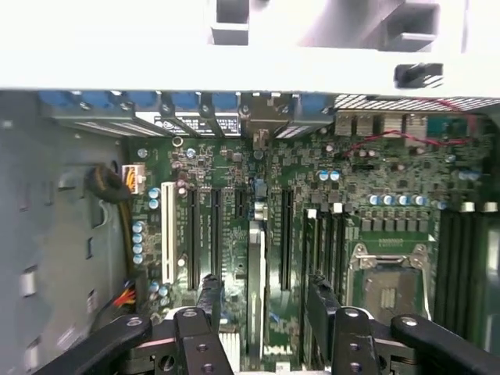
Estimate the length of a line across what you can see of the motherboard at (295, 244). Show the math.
Actual size ≈ 28.2 cm
Edges: (134, 262), (449, 227)
Apparent size = sqrt((449 - 134)^2 + (262 - 227)^2) = 317 px
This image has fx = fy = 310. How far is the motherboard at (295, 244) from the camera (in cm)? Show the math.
Depth = focal length * actual size / apparent size = 310 * 28.2 / 317 = 27.6 cm
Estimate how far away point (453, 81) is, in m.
0.118
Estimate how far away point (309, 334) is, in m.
0.277
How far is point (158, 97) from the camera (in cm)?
15.0
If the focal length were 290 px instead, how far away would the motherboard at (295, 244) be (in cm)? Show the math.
Depth = focal length * actual size / apparent size = 290 * 28.2 / 317 = 25.8 cm
